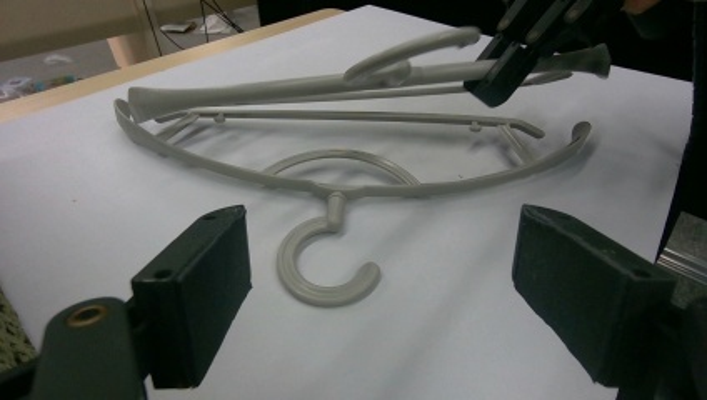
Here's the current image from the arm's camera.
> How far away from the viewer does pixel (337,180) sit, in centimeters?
About 28.8 centimeters.
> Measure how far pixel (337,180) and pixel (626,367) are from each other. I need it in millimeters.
About 233 millimeters.
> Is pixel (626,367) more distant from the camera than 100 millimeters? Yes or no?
No.
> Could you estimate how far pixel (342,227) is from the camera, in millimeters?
About 251 millimeters.
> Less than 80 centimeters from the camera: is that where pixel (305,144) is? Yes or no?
Yes.
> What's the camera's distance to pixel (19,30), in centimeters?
About 119.4 centimeters.
